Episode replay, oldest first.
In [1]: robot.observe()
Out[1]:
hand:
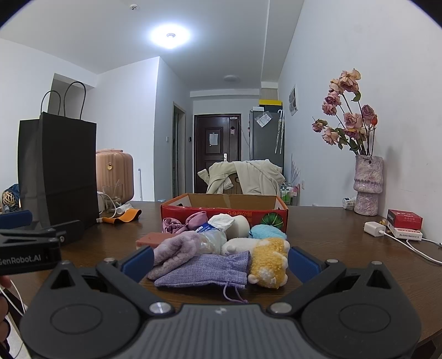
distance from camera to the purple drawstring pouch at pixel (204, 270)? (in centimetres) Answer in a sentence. The purple drawstring pouch at pixel (204, 270) sits 27 centimeters from the camera.
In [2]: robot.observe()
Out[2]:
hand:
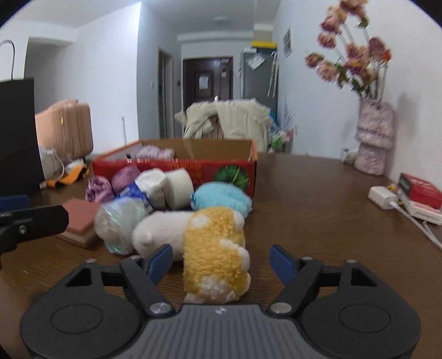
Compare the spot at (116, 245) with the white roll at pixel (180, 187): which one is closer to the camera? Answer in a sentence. In the depth comparison of the spot at (116, 245) and the white roll at pixel (180, 187), the closer one is the spot at (116, 245).
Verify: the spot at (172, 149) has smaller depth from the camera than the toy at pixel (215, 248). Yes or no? no
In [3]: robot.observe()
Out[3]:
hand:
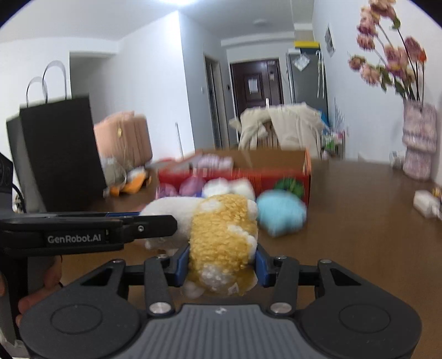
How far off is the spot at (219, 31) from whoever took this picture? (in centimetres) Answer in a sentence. The spot at (219, 31) appears at a camera distance of 317 centimeters.
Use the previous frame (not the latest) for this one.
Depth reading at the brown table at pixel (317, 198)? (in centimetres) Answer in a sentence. Along the camera's viewing axis, the brown table at pixel (317, 198) is 36 centimeters out.
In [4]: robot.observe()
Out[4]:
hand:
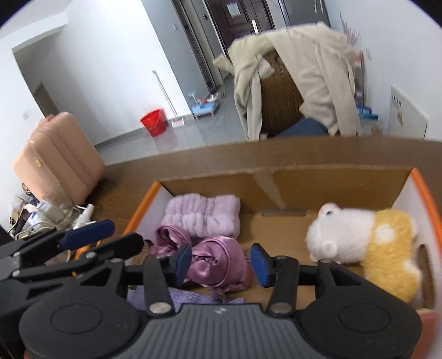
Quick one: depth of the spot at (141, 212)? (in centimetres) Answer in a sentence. The scene depth at the spot at (141, 212) is 24 centimeters.
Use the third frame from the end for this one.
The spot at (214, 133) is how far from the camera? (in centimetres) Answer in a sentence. From where the picture was taken, the spot at (214, 133) is about 119 centimeters away.
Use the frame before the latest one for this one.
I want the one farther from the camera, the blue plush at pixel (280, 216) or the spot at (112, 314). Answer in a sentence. Comparing the blue plush at pixel (280, 216) with the spot at (112, 314), the object at greater depth is the blue plush at pixel (280, 216).
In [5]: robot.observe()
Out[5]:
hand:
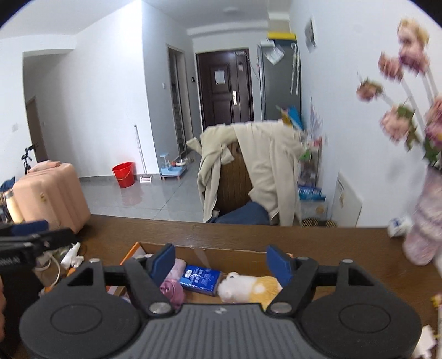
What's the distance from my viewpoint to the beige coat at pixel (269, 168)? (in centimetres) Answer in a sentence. The camera is separated from the beige coat at pixel (269, 168) by 96 centimeters.
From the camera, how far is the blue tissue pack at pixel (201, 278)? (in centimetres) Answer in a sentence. Relative to the camera, the blue tissue pack at pixel (201, 278) sits at a depth of 38 centimeters.
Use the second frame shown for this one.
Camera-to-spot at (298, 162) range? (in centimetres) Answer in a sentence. In camera coordinates, the spot at (298, 162) has a depth of 59 centimeters.
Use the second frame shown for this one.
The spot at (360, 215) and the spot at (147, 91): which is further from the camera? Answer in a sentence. Between the spot at (360, 215) and the spot at (147, 91), the more distant from the lens is the spot at (147, 91).
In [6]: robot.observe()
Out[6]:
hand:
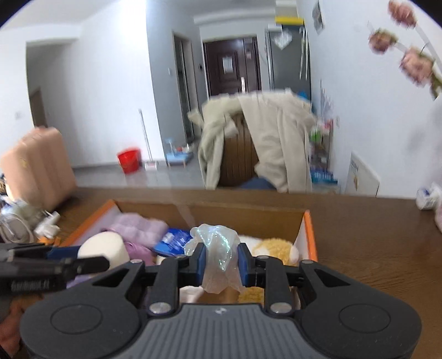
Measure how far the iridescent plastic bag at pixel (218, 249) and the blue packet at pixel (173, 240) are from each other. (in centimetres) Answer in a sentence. The real-world distance between the iridescent plastic bag at pixel (218, 249) and the blue packet at pixel (173, 240) is approximately 18 centimeters.
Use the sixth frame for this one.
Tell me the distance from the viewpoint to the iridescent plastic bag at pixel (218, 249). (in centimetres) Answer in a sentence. The distance from the camera to the iridescent plastic bag at pixel (218, 249) is 13 centimeters.
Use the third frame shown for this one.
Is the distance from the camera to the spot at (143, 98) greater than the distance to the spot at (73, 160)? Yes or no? yes
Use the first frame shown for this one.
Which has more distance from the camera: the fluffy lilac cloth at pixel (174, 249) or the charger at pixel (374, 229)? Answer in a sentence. Between the charger at pixel (374, 229) and the fluffy lilac cloth at pixel (174, 249), the greater distance from the camera belongs to the charger.
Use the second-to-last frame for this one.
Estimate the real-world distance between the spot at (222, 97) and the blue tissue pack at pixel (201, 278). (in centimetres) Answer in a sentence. In the real scene, the spot at (222, 97) and the blue tissue pack at pixel (201, 278) are separated by 442 centimeters, point to point.
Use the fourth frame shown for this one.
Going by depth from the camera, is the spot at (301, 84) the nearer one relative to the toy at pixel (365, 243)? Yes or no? no
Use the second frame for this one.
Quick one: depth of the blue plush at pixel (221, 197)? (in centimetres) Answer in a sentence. The blue plush at pixel (221, 197) has a depth from the camera of 28 centimeters.
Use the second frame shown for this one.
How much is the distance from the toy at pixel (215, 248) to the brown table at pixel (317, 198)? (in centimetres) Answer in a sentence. The brown table at pixel (317, 198) lies at a distance from the toy at pixel (215, 248) of about 28 centimeters.
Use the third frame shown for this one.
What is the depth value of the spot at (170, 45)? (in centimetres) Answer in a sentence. The camera sees the spot at (170, 45) at a depth of 236 centimeters.
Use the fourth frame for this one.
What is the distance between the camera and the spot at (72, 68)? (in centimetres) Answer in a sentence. From where the picture was taken, the spot at (72, 68) is about 211 centimeters away.
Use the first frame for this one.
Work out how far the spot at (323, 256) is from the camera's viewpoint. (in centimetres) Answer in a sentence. The camera sees the spot at (323, 256) at a depth of 38 centimeters.
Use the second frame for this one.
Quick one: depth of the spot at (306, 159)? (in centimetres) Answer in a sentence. The spot at (306, 159) is at a depth of 64 centimeters.
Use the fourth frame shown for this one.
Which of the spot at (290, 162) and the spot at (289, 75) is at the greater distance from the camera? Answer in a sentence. As for the spot at (290, 162) and the spot at (289, 75), the farther away is the spot at (289, 75).
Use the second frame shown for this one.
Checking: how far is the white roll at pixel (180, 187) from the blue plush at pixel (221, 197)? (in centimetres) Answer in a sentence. The direct distance between the white roll at pixel (180, 187) and the blue plush at pixel (221, 197) works out to 6 centimeters.
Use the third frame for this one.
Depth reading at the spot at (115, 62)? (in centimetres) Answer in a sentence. The depth of the spot at (115, 62) is 271 centimeters.
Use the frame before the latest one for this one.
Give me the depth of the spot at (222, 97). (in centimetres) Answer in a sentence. From the lens, the spot at (222, 97) is about 410 centimeters away.
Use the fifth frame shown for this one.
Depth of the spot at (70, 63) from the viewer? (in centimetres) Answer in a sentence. The camera is separated from the spot at (70, 63) by 207 centimeters.
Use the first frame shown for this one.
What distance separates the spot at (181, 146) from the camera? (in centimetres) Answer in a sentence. The spot at (181, 146) appears at a camera distance of 428 centimeters.
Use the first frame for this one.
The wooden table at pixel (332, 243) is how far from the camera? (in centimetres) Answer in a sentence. From where the picture was taken, the wooden table at pixel (332, 243) is about 44 centimeters away.
